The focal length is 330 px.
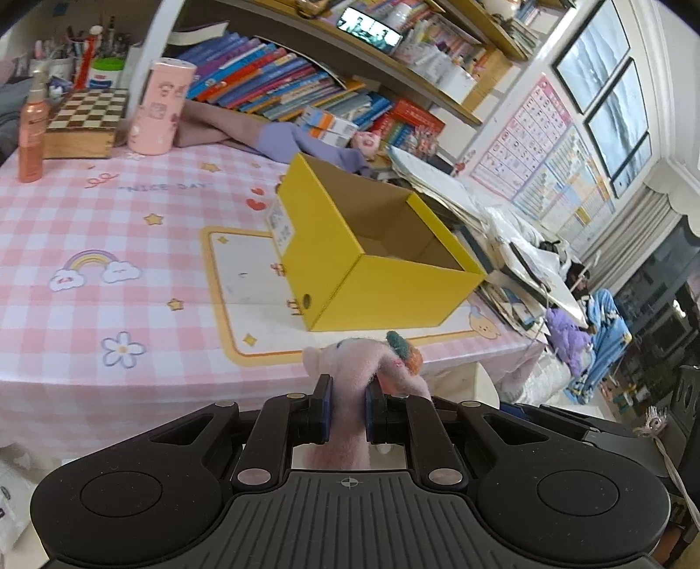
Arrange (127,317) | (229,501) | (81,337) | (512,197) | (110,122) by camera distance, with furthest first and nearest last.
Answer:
(512,197)
(110,122)
(127,317)
(81,337)
(229,501)

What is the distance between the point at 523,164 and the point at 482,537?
1.918 metres

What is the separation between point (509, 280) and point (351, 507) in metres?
0.724

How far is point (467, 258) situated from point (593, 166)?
89.10 inches

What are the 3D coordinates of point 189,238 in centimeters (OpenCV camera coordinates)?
(-19.8, -7.9, 35.9)

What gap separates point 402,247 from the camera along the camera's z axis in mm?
564

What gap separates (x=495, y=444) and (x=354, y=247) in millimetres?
250

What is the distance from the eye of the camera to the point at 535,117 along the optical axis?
1267 millimetres

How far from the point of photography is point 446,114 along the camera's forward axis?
1040mm

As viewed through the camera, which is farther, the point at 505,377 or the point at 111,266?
the point at 505,377

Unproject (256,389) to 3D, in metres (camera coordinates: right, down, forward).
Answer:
(-0.089, 0.081, 0.289)

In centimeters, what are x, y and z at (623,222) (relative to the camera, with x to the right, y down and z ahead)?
(303.4, -90.3, 263.8)

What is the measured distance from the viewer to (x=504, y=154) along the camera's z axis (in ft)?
4.641

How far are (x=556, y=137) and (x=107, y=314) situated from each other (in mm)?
2060

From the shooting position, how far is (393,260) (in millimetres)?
314

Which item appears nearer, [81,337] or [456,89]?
[81,337]

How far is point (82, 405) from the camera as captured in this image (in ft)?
0.636

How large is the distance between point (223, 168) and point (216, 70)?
0.300 m

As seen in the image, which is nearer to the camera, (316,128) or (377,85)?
(316,128)

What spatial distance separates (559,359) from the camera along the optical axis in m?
1.642

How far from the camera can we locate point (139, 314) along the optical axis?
258mm

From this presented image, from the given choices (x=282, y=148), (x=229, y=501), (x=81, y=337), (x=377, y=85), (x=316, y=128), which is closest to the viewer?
(x=229, y=501)

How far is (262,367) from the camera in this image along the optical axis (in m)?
0.296
